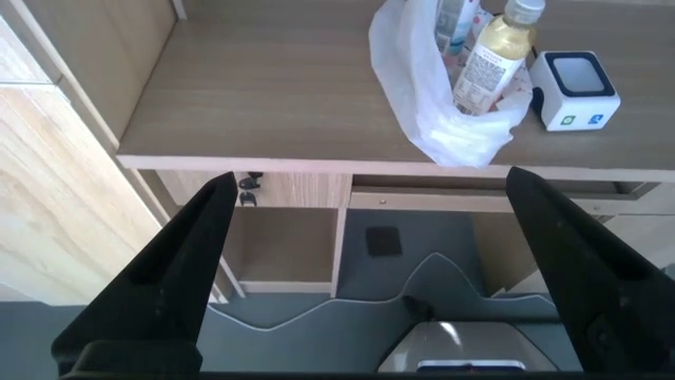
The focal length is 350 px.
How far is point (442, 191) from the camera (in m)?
0.576
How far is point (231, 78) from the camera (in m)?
0.561
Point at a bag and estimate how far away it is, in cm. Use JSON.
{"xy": [460, 138], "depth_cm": 42.7}
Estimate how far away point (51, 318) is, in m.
1.046
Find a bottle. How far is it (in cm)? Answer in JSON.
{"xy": [502, 48], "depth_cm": 42.2}
